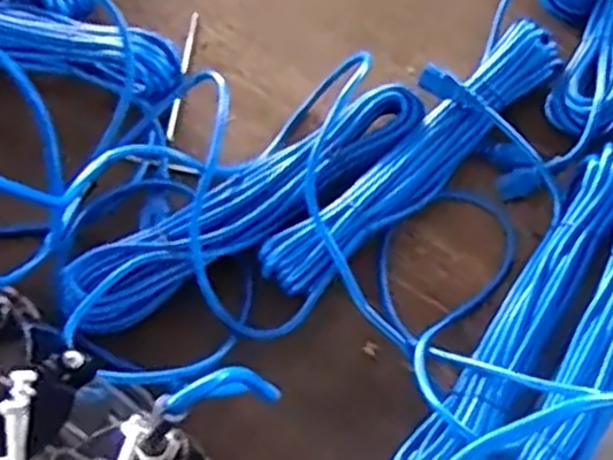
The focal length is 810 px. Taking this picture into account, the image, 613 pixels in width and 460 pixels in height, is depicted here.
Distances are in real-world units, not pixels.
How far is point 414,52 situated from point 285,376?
372 millimetres

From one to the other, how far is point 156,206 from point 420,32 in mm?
330

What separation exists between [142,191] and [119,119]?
6.7 centimetres

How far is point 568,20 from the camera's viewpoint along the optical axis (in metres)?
0.82

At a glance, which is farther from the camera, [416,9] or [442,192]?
[416,9]

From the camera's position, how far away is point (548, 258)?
25.87 inches

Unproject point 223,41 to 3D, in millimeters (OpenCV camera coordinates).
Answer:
(-82, -194, 855)

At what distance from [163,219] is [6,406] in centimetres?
43.1

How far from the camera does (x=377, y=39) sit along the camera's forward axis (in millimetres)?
842

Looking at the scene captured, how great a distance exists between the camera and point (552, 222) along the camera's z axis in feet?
2.24

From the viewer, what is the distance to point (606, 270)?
62.3 cm

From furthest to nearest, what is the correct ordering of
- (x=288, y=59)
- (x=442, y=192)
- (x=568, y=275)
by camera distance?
(x=288, y=59)
(x=442, y=192)
(x=568, y=275)

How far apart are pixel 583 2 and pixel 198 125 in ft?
1.35

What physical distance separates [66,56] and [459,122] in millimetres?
361

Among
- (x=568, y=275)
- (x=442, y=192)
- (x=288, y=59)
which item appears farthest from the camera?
(x=288, y=59)

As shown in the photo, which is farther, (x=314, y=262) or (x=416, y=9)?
(x=416, y=9)

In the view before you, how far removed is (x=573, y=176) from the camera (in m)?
0.71

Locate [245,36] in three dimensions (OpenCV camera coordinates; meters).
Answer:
(-0.060, -0.201, 0.859)

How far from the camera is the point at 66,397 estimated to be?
0.49 metres

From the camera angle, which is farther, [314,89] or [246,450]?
[314,89]

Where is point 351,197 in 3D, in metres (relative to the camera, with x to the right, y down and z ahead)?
(0.040, -0.028, 0.700)

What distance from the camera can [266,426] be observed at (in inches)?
25.50

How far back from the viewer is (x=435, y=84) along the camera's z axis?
709mm
